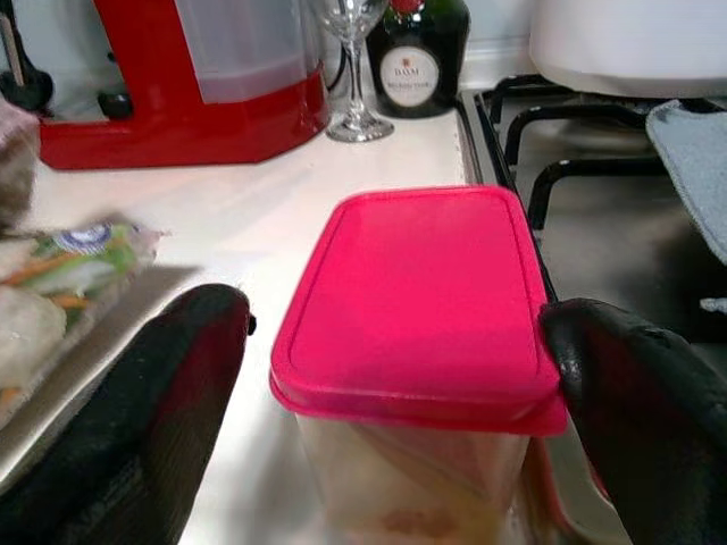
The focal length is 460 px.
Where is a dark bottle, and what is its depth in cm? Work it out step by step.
Location: (415, 44)
Endpoints: (369, 59), (462, 59)
Span in the image = 462 - 369 = 93 px
Physical span ≈ 9.0 cm
Distance = focal length · physical span / span in the image = 460 · 9.0 / 93 = 44.5 cm
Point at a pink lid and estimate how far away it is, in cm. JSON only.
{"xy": [410, 328], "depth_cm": 10.9}
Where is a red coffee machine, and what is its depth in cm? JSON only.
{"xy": [223, 80], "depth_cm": 36.3}
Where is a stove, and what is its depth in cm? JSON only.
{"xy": [617, 237], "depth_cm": 21.5}
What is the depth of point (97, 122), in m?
0.404
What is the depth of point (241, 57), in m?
0.360
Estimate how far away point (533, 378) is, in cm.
9.1
